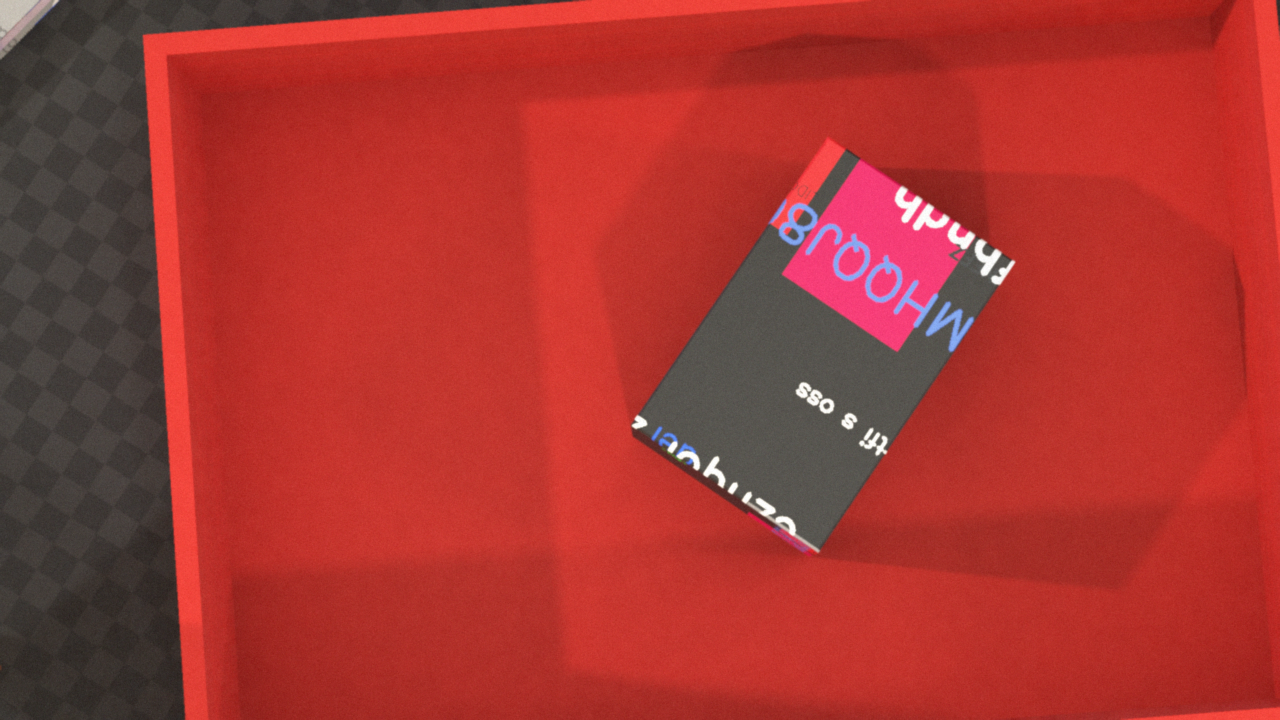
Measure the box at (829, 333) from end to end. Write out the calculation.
Real size ≈ 12.1 cm
Opposite edges: (720, 495), (921, 199)
Size in the image = √((921 - 720)² + (495 - 199)²) = 358 px
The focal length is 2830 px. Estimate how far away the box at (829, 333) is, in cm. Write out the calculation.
Depth = focal length · real size / size in the image = 2830 · 12.1 / 358 = 95.7 cm
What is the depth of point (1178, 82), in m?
1.018
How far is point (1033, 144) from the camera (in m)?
1.017
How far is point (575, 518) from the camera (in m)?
1.006
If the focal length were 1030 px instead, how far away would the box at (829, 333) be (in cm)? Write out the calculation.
Depth = focal length · real size / size in the image = 1030 · 12.1 / 358 = 34.8 cm
